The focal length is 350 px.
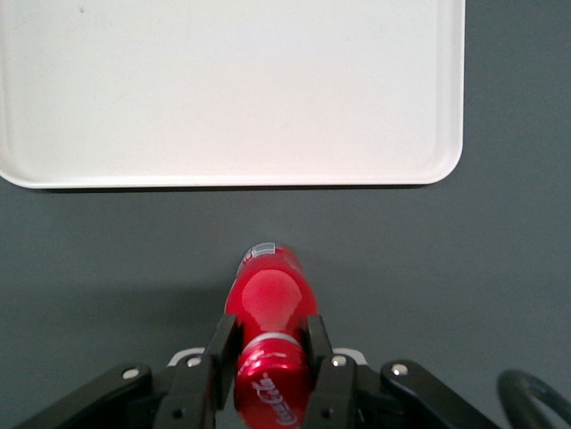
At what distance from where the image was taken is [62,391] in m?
0.274

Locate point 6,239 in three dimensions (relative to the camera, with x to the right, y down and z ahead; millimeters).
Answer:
(-217, 19, 261)

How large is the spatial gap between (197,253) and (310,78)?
171mm

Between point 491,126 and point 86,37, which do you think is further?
point 491,126

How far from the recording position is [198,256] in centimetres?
28.1

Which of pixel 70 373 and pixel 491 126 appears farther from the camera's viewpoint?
pixel 491 126

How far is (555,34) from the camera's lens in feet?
1.008

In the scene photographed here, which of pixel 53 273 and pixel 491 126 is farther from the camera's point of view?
pixel 491 126

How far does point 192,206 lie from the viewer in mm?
277

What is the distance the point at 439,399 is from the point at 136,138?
0.264 meters

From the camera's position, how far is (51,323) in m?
0.269

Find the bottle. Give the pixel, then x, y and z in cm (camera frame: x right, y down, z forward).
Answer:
(270, 308), at (-0.8, 4.1, 15.0)

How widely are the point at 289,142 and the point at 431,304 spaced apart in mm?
192

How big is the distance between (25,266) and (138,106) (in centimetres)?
15.2

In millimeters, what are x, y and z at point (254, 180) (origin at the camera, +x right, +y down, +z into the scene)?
(-28, -28, 281)

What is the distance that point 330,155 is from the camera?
0.289 metres

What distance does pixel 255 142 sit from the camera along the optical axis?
0.921ft

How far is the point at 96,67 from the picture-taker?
262 mm
